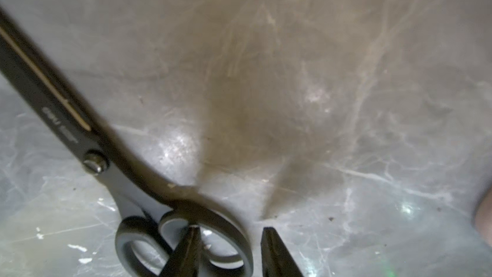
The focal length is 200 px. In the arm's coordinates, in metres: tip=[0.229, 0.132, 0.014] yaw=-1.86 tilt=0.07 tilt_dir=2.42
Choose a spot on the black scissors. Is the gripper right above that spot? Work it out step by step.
Black scissors: at (61, 106)
Going straight down, the gripper lands at: (227, 224)
Error right in the picture ≈ -0.061 m
Error up in the picture ≈ 0.061 m
Picture right, in the arm's axes = (cos(yaw), sin(yaw)) = (cos(-1.86), sin(-1.86)) = (-0.285, -0.958)
Picture up, in the arm's axes = (-sin(yaw), cos(yaw)) = (0.958, -0.285)
Move = error right × picture right + error up × picture up = -0.061 × (-0.285, -0.958) + 0.061 × (0.958, -0.285) = (0.076, 0.041) m
New position = tip + move = (0.229, 0.132) + (0.076, 0.041) = (0.305, 0.173) m
Length of the move = √(0.076² + 0.041²) = 0.086 m
Lined up (within 0.02 m)? 0.086 ≥ 0.02, so no
